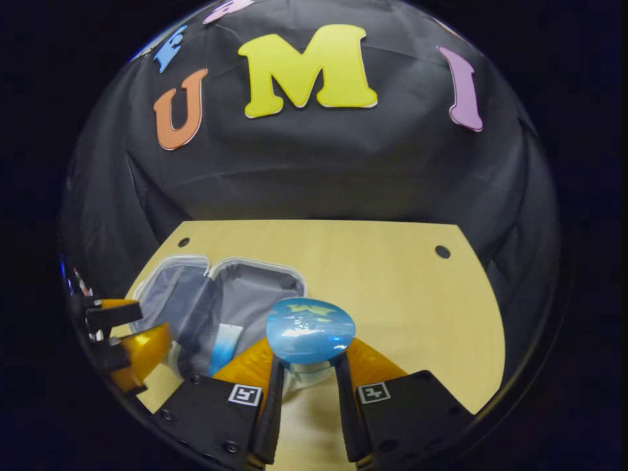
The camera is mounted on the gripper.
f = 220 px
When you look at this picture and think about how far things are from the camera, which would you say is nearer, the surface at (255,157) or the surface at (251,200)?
surface at (255,157)
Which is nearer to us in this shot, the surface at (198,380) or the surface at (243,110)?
surface at (198,380)
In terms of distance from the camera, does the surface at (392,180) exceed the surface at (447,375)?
yes
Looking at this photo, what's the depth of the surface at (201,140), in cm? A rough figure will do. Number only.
58
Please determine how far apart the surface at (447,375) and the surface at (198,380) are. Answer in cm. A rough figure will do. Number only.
40
